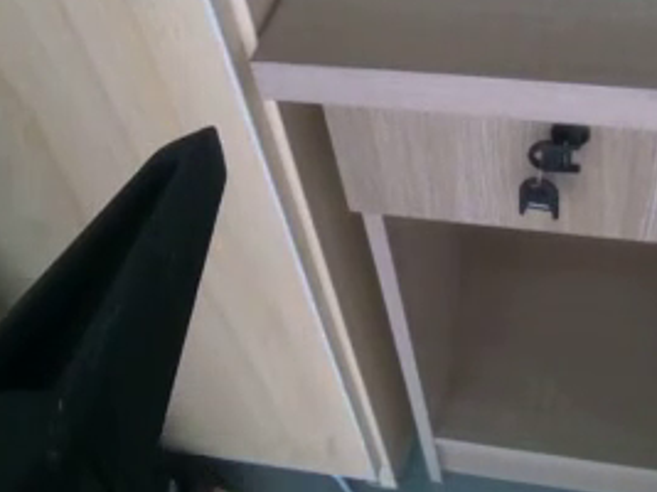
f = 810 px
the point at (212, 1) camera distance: 41.5 cm
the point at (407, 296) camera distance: 66.6 cm
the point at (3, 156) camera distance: 56.8 cm
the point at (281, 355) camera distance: 70.7 cm
